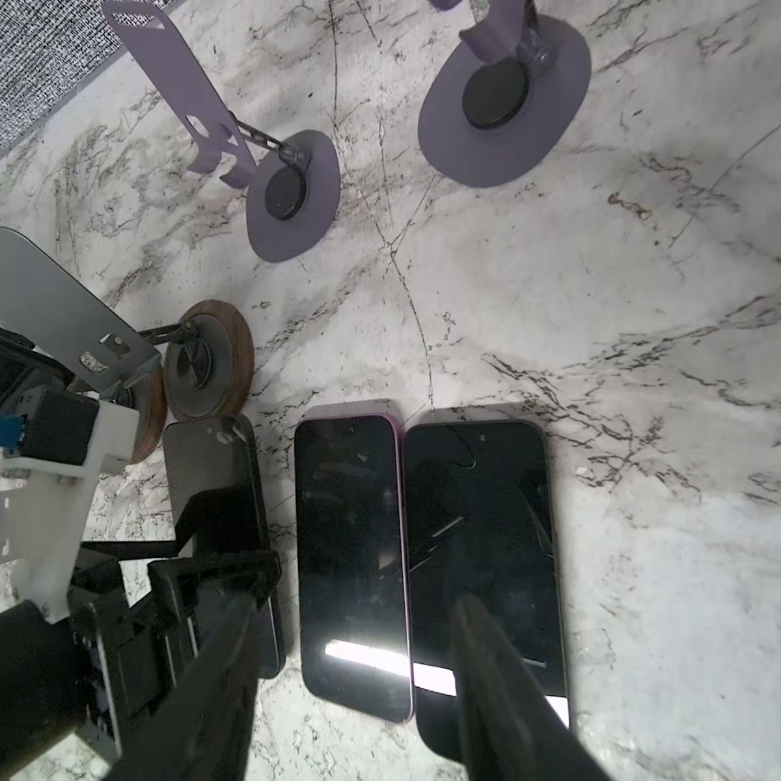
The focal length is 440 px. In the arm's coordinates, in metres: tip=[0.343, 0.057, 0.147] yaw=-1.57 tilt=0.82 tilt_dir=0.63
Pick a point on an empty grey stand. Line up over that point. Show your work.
Empty grey stand: at (56, 311)
Spot straight below the gripper: (492, 532)
Offset right in the image ≈ -0.211 m
Offset up in the image ≈ 0.109 m
Image right, in the arm's axes = (cos(yaw), sin(yaw)) = (cos(-1.57), sin(-1.57)) = (0.001, -1.000)
Image up, in the arm's axes = (-sin(yaw), cos(yaw)) = (1.000, 0.001)
Move = offset right × image right + offset up × image up = -0.211 × (0.001, -1.000) + 0.109 × (1.000, 0.001) = (0.109, 0.211) m
New position = tip + move = (0.343, 0.057) + (0.109, 0.211) = (0.452, 0.268) m
Length of the move = √(0.109² + 0.211²) = 0.237 m
Lined up before moving (within 0.02 m)? 0.237 ≥ 0.02, so no
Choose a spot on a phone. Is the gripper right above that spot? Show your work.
Phone: at (211, 474)
Spot straight below the gripper: (492, 532)
Offset right in the image ≈ -0.185 m
Offset up in the image ≈ 0.021 m
Image right, in the arm's axes = (cos(yaw), sin(yaw)) = (cos(-1.57), sin(-1.57)) = (0.001, -1.000)
Image up, in the arm's axes = (-sin(yaw), cos(yaw)) = (1.000, 0.001)
Move = offset right × image right + offset up × image up = -0.185 × (0.001, -1.000) + 0.021 × (1.000, 0.001) = (0.021, 0.185) m
New position = tip + move = (0.343, 0.057) + (0.021, 0.185) = (0.364, 0.242) m
Length of the move = √(0.021² + 0.185²) = 0.186 m
Lined up (within 0.02 m)? 0.186 ≥ 0.02, so no
